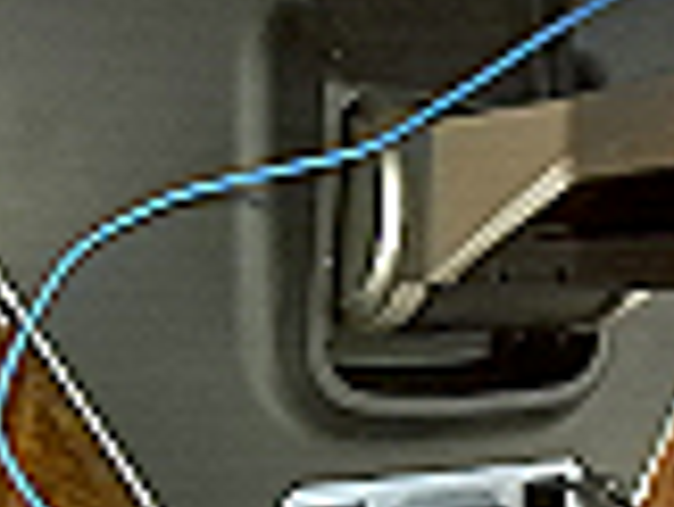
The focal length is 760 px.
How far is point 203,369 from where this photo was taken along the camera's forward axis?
0.414m

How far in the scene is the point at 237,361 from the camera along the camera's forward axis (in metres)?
0.420

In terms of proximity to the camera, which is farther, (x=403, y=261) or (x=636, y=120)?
(x=403, y=261)

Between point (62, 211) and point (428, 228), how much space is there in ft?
0.626

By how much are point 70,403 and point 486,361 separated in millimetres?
268

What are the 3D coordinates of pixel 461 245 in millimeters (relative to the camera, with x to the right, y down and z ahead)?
(54, -3, 326)

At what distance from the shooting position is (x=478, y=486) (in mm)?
476

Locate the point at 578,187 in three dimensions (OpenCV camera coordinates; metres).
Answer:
(0.098, -0.027, 0.306)

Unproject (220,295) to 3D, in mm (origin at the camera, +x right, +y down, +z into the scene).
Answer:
(-63, 23, 414)

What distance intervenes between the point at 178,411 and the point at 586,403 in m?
0.283

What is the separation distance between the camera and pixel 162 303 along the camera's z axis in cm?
40.5

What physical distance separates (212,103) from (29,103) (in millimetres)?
92

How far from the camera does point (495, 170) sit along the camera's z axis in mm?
312

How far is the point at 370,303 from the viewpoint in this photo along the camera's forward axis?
14.94 inches

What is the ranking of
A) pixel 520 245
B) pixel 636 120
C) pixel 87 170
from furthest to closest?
pixel 87 170, pixel 520 245, pixel 636 120

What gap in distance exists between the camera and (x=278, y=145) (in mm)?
423

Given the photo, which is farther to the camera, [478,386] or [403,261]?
[478,386]

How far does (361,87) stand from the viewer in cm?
48.3

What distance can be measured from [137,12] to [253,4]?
0.062m

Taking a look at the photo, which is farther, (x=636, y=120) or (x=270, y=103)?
(x=270, y=103)

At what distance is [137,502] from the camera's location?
1.361 feet

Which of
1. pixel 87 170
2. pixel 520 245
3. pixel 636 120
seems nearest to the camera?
pixel 636 120

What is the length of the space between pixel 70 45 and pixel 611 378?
0.406 meters
